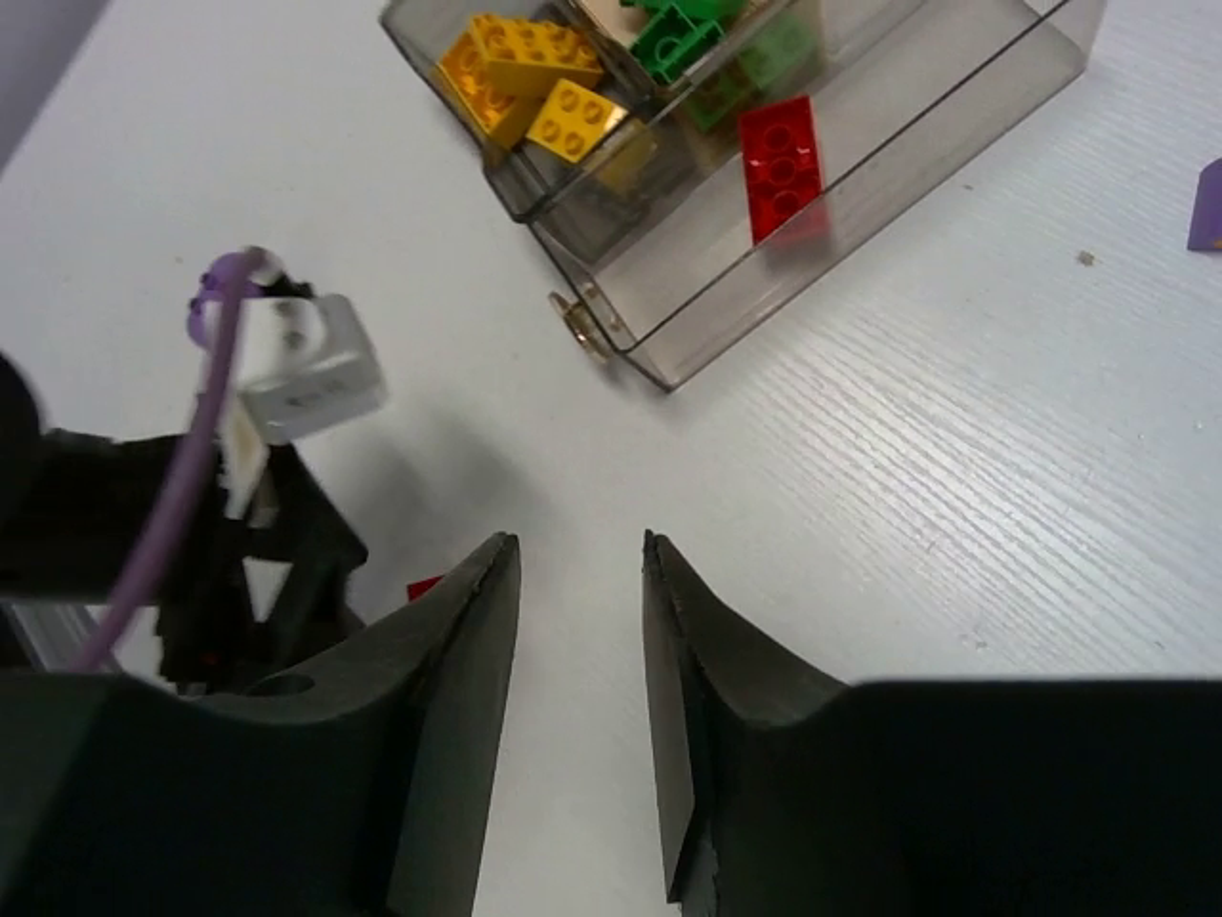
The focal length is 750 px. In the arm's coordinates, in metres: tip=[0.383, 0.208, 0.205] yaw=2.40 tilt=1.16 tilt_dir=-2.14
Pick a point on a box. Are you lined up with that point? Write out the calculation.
Box: pixel (913, 85)
Going straight down, the gripper lands at: (760, 608)
Error right in the image ≈ 0.081 m
Error up in the image ≈ 0.226 m
Image right, in the arm's axes = (cos(yaw), sin(yaw)) = (cos(2.40), sin(2.40)) = (-0.737, 0.675)
Image up, in the arm's axes = (-sin(yaw), cos(yaw)) = (-0.675, -0.737)
Move = error right · image right + error up · image up = 0.081 · (-0.737, 0.675) + 0.226 · (-0.675, -0.737) = (-0.212, -0.112) m
New position = tip + move = (0.383, 0.208) + (-0.212, -0.112) = (0.171, 0.096) m
Distance to move = √((-0.212)² + (-0.112)²) = 0.240 m
Lined up (within 0.02 m)? 0.240 ≥ 0.02, so no
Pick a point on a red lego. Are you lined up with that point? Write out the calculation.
Red lego: pixel (783, 170)
Going straight down, the gripper lands at: (760, 608)
Error right in the image ≈ 0.024 m
Error up in the image ≈ 0.186 m
Image right, in the arm's axes = (cos(yaw), sin(yaw)) = (cos(2.40), sin(2.40)) = (-0.737, 0.675)
Image up, in the arm's axes = (-sin(yaw), cos(yaw)) = (-0.675, -0.737)
Move = error right · image right + error up · image up = 0.024 · (-0.737, 0.675) + 0.186 · (-0.675, -0.737) = (-0.143, -0.121) m
New position = tip + move = (0.383, 0.208) + (-0.143, -0.121) = (0.240, 0.087) m
Distance to move = √((-0.143)² + (-0.121)²) = 0.187 m
Lined up (within 0.02 m)? 0.187 ≥ 0.02, so no
